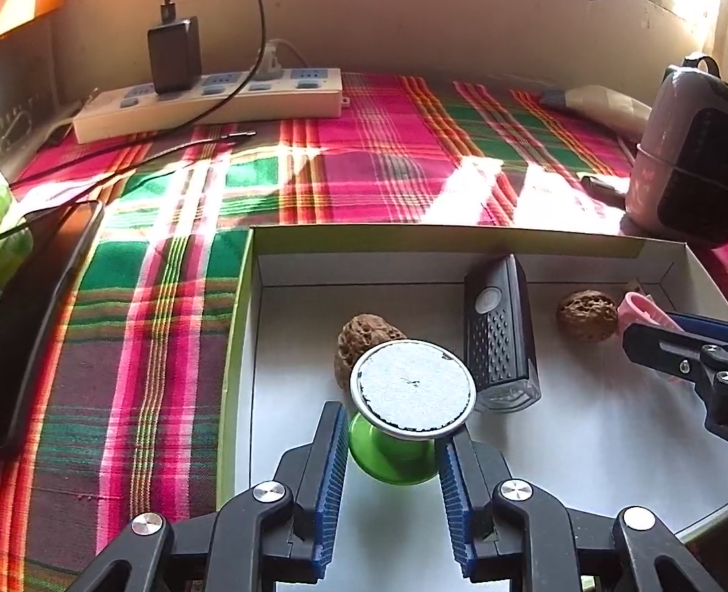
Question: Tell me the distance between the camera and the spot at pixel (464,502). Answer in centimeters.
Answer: 7.3 centimetres

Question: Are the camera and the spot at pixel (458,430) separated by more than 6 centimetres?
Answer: Yep

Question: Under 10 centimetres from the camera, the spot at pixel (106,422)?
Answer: Nope

